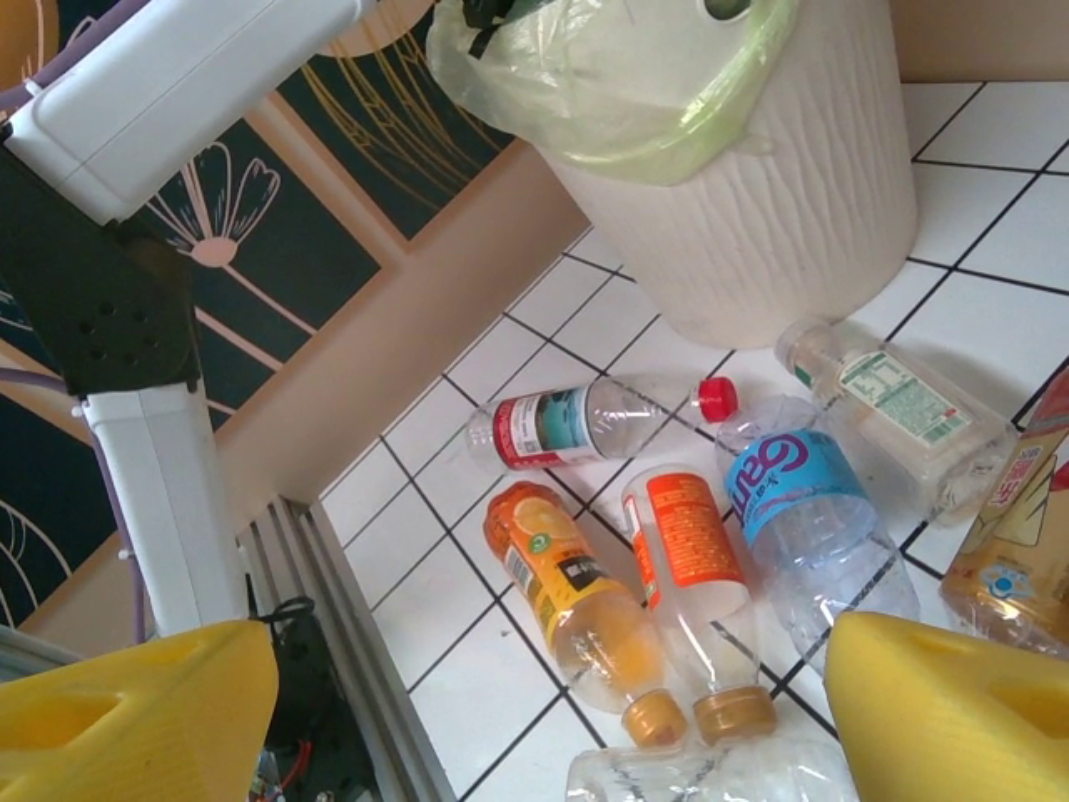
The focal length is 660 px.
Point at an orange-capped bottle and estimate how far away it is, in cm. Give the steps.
Position in the image: (603, 642)
Endpoints: (546, 642), (628, 594)
Size in pixels = √((628 - 546)² + (642 - 594)²) = 95 px
Actual size ≈ 5.7 cm
Distance = focal length · actual size / size in pixels = 660 · 5.7 / 95 = 39.6 cm
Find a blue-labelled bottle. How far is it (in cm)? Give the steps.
Position in the image: (825, 555)
Endpoints: (754, 556), (864, 496)
Size in pixels = √((864 - 754)² + (556 - 496)²) = 125 px
Actual size ≈ 6.5 cm
Distance = focal length · actual size / size in pixels = 660 · 6.5 / 125 = 34.3 cm
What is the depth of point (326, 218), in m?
0.714
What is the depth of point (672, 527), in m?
0.389
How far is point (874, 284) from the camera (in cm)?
47.6
